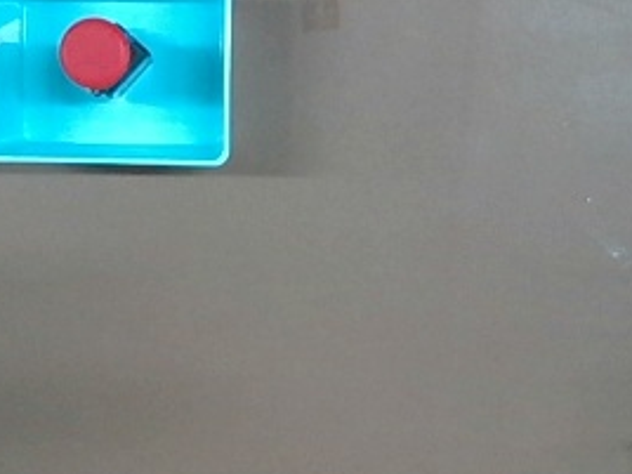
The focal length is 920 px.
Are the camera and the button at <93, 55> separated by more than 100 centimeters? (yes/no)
No.

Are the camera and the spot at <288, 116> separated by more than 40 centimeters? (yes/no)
Yes.

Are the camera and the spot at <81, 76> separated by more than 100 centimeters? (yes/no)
No.

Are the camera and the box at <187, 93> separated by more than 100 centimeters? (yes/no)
No.

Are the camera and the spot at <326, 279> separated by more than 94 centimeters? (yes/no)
No.

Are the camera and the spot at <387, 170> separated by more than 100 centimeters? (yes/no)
No.

